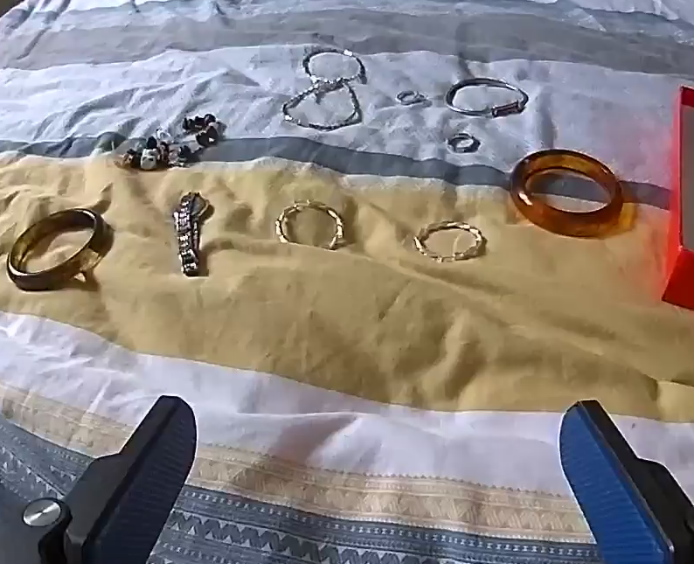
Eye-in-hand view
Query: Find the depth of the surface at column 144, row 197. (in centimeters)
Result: 35.4cm
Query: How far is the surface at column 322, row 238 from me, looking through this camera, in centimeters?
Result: 31.3cm
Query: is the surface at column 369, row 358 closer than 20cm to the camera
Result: nope
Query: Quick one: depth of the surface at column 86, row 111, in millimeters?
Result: 467mm
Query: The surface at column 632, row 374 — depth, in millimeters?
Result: 224mm
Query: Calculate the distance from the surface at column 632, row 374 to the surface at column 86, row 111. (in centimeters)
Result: 50.5cm
